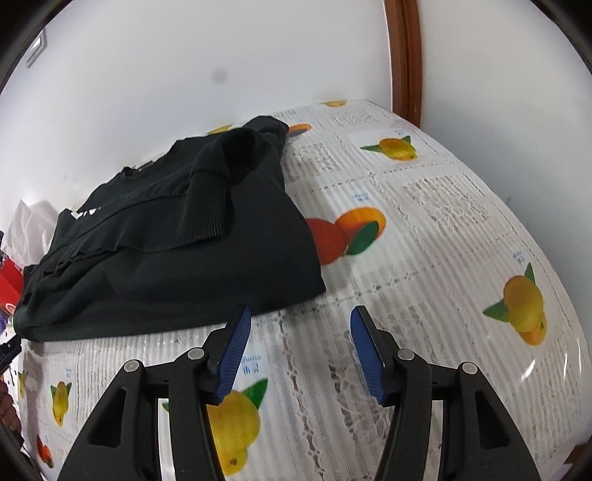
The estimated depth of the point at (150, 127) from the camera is 14.2 inches.
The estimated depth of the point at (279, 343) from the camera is 5.3 inches.
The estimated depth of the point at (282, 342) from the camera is 5.3 inches.
